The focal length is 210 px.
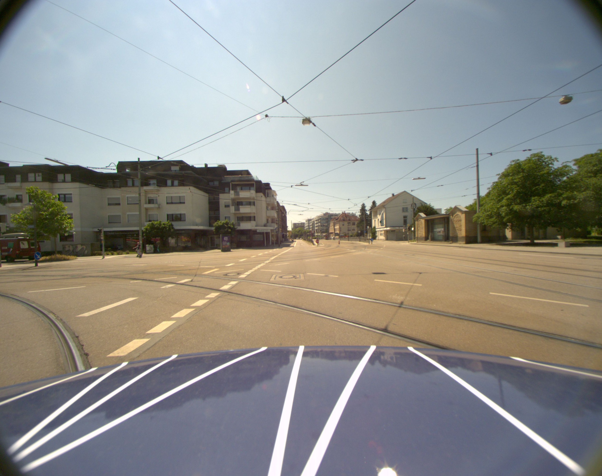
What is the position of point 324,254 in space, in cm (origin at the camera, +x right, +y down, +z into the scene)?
(217, 138, 2078)

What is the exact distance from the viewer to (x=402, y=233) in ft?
181

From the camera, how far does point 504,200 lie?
23659mm

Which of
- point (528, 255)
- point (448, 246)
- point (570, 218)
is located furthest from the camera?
point (448, 246)

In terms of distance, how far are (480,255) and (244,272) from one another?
56.3 ft

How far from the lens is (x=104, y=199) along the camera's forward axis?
3318 centimetres

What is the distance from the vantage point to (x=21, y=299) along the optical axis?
264 inches

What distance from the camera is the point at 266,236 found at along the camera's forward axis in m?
41.9

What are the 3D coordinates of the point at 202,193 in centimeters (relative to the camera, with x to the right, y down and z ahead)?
(-1736, -825, 3698)

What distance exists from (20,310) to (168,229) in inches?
1007

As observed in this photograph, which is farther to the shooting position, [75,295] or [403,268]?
[403,268]

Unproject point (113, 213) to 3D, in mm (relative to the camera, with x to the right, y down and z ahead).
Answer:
(-29599, -4158, 33253)

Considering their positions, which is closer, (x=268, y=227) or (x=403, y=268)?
(x=403, y=268)

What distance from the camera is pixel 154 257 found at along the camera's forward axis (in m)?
22.6

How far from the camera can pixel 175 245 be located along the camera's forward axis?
34156mm

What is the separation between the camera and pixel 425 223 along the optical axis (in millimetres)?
37305

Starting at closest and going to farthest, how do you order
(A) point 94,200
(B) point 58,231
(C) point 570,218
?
(C) point 570,218
(B) point 58,231
(A) point 94,200

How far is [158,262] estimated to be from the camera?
677 inches

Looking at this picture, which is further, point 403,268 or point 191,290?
point 403,268

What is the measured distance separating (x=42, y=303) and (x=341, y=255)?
17114mm

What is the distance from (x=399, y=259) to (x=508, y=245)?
20.3 meters

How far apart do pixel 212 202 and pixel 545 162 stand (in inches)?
1767

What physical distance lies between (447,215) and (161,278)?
116 ft
